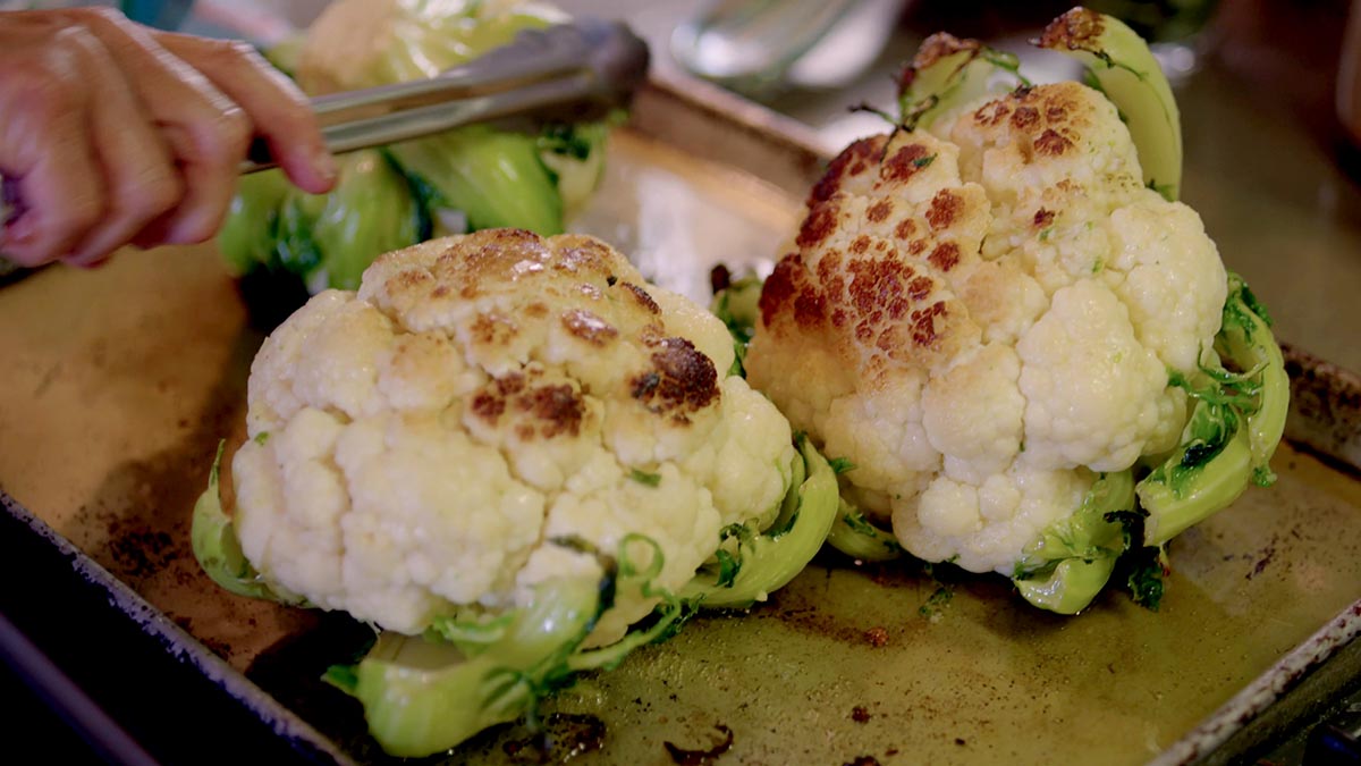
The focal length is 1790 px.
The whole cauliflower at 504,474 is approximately 16.8 cm in width.
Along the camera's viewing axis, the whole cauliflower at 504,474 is 47.6 cm out.
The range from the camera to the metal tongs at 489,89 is 66.8 cm.
